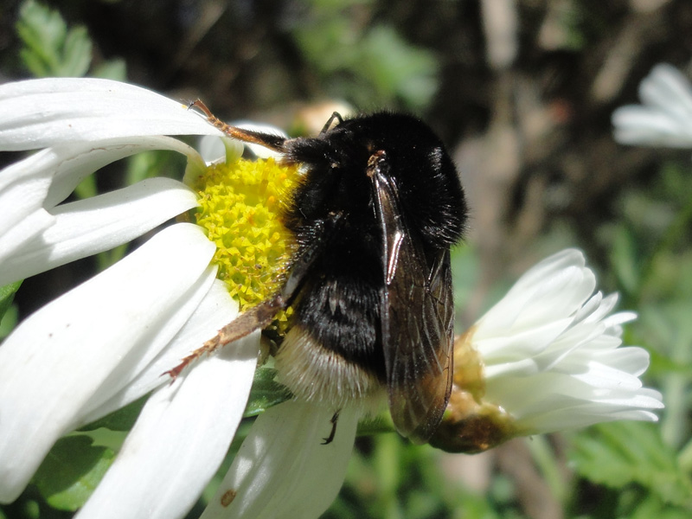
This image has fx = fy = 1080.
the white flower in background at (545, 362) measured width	0.011 meters.
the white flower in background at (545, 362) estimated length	0.017 meters.
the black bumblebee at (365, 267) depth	0.068 meters.
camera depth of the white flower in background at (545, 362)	0.073 meters.
